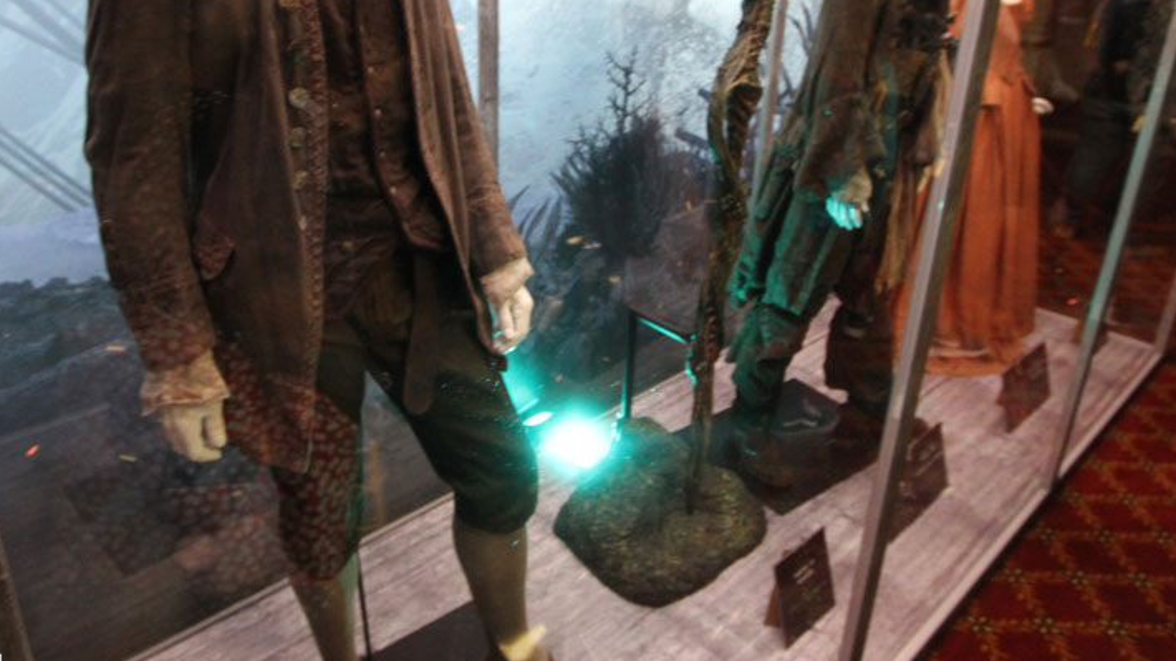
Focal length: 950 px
**Determine the distance from the coat sleeve at pixel x=141, y=126 to the brown tattered coat at pixel x=249, y=111. I need it in meters. Just the number.**
0.12

**Which is further into the scene, the mannequin at pixel x=857, y=126 or the brown tattered coat at pixel x=249, y=111?**
mannequin

**Please report the distance between the lens and the coat sleeve at pixel x=141, y=126. I need it in meters. Just the number.**
1.10

